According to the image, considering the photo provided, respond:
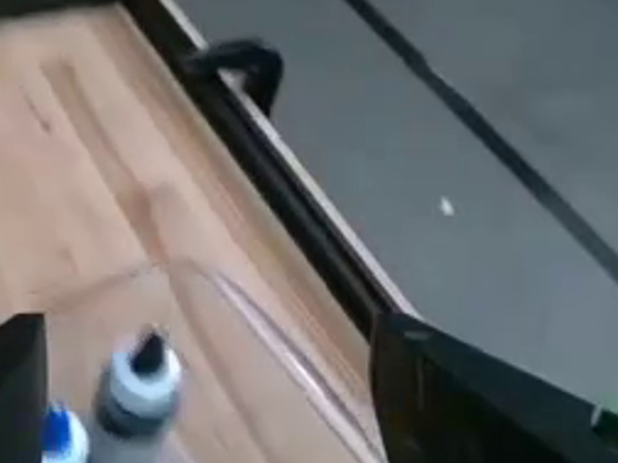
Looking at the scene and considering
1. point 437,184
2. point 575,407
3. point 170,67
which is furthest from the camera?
point 437,184

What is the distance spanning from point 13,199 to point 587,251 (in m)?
1.74

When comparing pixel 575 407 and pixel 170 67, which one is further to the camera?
pixel 170 67

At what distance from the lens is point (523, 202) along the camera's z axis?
204.1 cm

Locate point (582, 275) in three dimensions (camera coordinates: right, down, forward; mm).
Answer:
(594, 97, 1939)

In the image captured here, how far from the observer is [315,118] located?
2008 millimetres

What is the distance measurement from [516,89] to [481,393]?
2.37m

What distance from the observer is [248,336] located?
1.510 ft

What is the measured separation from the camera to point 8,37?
0.56 m

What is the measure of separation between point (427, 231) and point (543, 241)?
28.5cm

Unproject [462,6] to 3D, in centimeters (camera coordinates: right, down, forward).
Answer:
(45.6, -69.9, 257.2)

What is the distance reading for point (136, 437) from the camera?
0.33 metres

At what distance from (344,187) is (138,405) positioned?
158.1cm

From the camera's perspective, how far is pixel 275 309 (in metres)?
0.48

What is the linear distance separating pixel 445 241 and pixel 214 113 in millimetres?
1357

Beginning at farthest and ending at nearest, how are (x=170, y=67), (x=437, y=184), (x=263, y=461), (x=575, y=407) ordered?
(x=437, y=184), (x=170, y=67), (x=263, y=461), (x=575, y=407)

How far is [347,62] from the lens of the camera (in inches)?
86.83

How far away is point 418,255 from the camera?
181.2 centimetres

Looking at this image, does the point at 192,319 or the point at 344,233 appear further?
the point at 344,233

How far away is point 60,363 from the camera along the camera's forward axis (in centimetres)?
40.8

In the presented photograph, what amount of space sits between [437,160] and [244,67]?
150.8cm

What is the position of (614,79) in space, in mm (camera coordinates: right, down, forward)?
(871, -449, 2538)

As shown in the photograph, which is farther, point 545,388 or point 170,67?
point 170,67
